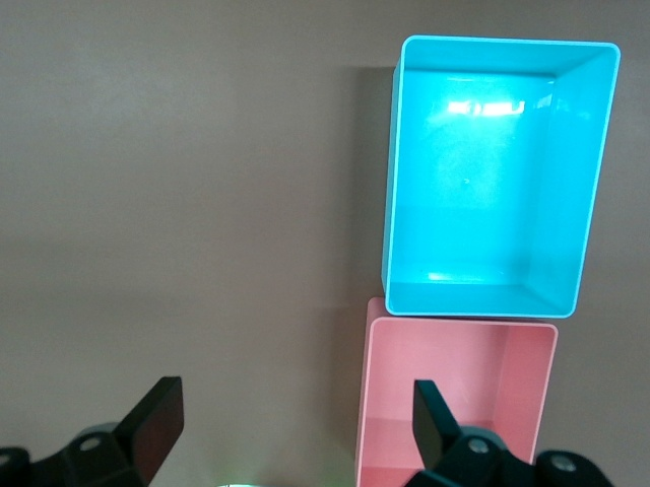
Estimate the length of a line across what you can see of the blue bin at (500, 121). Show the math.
Physical size: about 32.1 cm
Edge pixels: (491, 315), (508, 40)
Apparent size = sqrt((508 - 491)^2 + (315 - 40)^2) = 276 px
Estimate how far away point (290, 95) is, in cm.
51.9
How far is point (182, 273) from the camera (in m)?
0.570
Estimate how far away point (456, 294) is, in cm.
54.0
